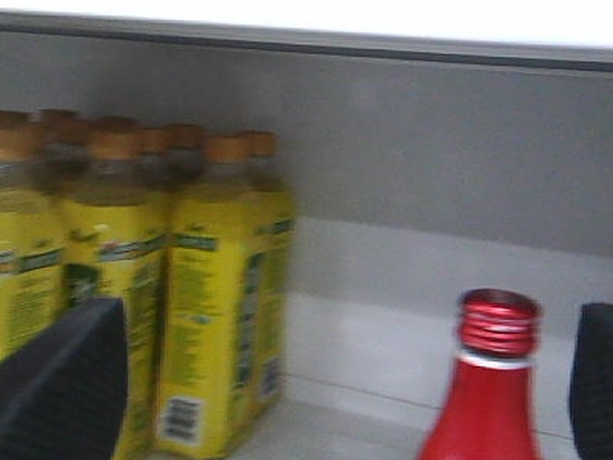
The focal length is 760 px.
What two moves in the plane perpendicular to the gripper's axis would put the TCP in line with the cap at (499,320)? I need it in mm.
In the gripper's own frame, pointing the fingers straight at the cap at (499,320) calls for a shift of 51 mm to the right and 74 mm down.

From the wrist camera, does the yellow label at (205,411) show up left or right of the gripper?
Left, as far as I can tell.

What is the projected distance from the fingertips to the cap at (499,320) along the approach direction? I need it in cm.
12.3 cm more.

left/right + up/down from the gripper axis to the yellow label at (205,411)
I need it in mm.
It's 96 mm to the left and 260 mm down.

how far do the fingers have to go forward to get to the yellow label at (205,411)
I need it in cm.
That'd be 30.5 cm.

